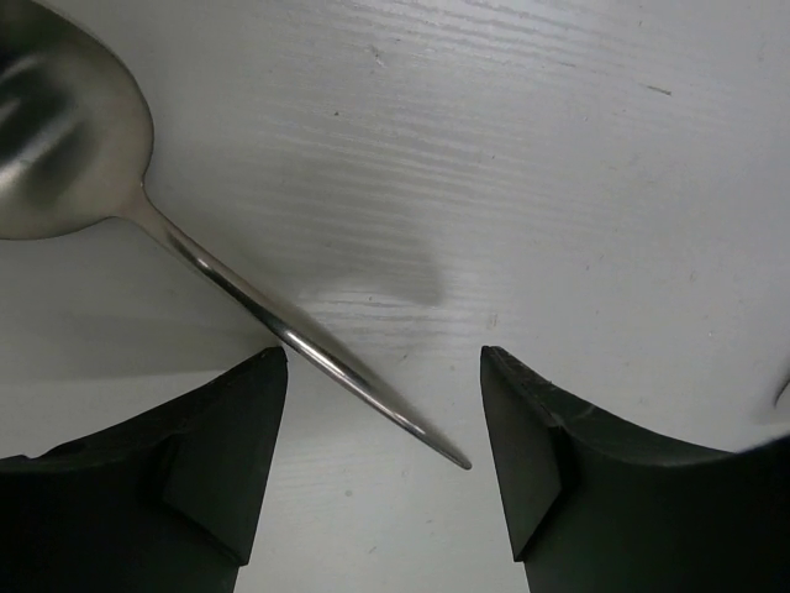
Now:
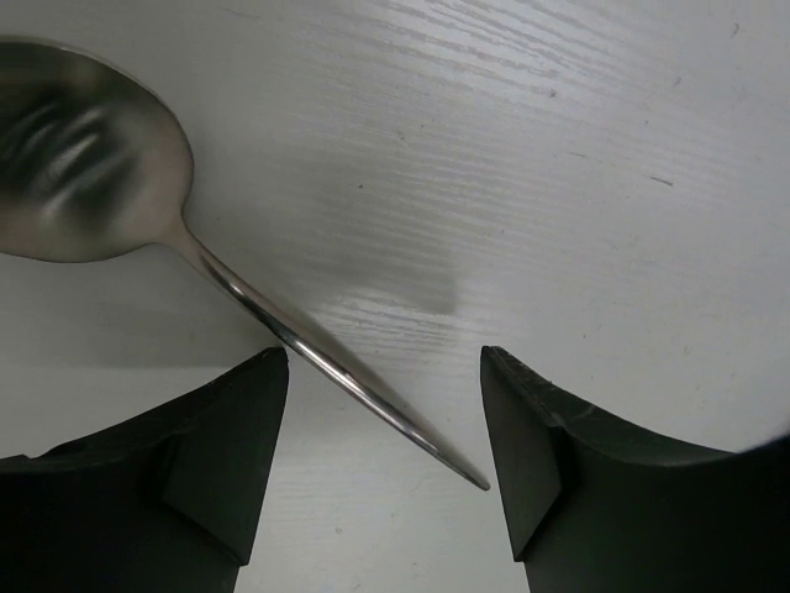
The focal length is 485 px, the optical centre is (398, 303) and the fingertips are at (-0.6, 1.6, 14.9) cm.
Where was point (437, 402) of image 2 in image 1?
[433, 394]
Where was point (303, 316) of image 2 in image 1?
[291, 306]
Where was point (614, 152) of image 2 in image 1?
[606, 60]
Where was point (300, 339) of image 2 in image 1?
[290, 328]
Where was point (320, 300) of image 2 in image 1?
[306, 291]
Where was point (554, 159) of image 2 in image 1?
[543, 74]
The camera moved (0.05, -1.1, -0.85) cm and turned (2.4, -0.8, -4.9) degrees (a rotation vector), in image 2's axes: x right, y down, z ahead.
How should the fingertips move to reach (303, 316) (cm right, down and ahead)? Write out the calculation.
Same point in image 1: (291, 306)
Lens distortion: small
With the camera's turn undone = (291, 306) rotated by (-2.4, 0.8, 4.9) degrees = (297, 317)
Disparity in x = 297 - 303 = -6 px, too small to triangulate
Depth by eye ≈ 14.6 cm
Right of the camera = (x - centre x) × depth / focal length = (303 - 398) × 14.6 / 485 = -2.9 cm
Down from the camera = (y - centre y) × depth / focal length = (316 - 303) × 14.6 / 485 = 0.4 cm
Offset = (right, down, depth) - fingertips = (-2.9, 0.4, 14.6) - (-0.6, 1.6, 14.9) = (-2.3, -1.2, -0.3) cm
Between the fingers? maybe
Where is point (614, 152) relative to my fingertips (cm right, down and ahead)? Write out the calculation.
Same point in image 1: (606, 60)
Lens distortion: small
With the camera's turn undone = (606, 60) rotated by (-2.4, 0.8, 4.9) degrees = (629, 102)
Disparity in y = 102 - 152 = -50 px
Pixels from centre = 102 - 303 = -201 px
Depth = (focal length × move down - pixels from centre × move ahead) / disparity = (485 × (-1.1) - (-201) × (-0.85)) / (-50) = (-533.5 - 170.85) / (-50) = -704.35 / (-50) = 14.1 cm
Right of the camera = (x - centre x) × depth / focal length = (614 - 398) × 14.1 / 485 = 6.3 cm
Down from the camera = (y - centre y) × depth / focal length = (152 - 303) × 14.1 / 485 = -4.4 cm
Offset = (right, down, depth) - fingertips = (6.3, -4.4, 14.1) - (-0.6, 1.6, 14.9) = (6.9, -6.0, -0.8) cm
Between the fingers? no
